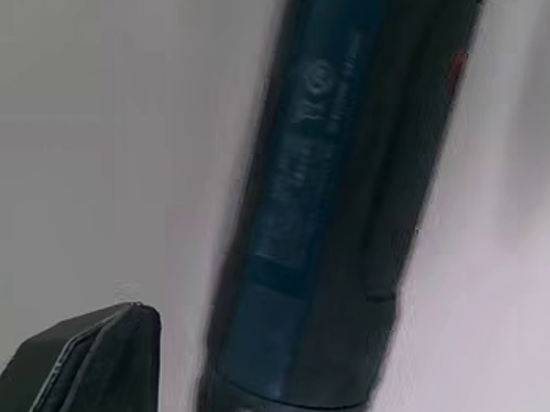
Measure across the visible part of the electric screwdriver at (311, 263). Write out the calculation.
Physical size ~ 3.1 cm
Endpoints: (232, 240), (396, 289)
Size in the image = sqrt((396 - 232)**2 + (289 - 240)**2) = 171 px
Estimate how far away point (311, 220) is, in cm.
10.5
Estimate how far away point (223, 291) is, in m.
0.115
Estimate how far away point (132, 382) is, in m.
0.085
